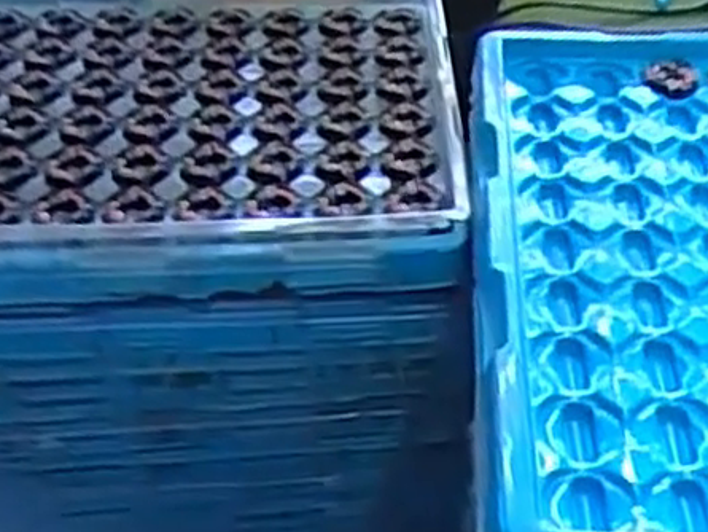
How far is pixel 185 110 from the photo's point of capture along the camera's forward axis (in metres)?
0.659

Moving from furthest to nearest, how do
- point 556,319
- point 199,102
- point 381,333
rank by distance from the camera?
point 199,102 → point 381,333 → point 556,319

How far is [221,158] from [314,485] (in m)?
0.226

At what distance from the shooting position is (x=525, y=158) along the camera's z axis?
57.4 cm

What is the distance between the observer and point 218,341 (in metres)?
0.597

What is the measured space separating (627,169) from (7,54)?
405 mm

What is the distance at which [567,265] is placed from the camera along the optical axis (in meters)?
0.514

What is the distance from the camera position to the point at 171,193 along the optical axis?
59.9 centimetres

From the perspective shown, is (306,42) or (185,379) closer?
(185,379)

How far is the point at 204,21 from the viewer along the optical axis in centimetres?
73.3

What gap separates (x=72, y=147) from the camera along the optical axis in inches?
24.84

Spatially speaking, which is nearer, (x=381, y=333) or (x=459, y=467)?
(x=381, y=333)

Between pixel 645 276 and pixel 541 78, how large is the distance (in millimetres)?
173

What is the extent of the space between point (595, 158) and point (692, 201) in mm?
58

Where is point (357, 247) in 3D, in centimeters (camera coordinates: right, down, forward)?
(0.2, -1.0, 56.6)

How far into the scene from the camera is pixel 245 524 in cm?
72.3

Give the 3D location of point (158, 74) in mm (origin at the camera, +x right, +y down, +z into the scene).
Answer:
(-125, -123, 688)

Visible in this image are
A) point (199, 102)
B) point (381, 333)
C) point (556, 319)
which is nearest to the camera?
point (556, 319)

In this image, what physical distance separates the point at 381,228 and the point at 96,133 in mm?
193

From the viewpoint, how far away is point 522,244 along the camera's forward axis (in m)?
0.524

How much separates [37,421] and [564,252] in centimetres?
32.0

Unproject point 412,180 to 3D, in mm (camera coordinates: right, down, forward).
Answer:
(33, -48, 596)

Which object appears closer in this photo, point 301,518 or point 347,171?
point 347,171
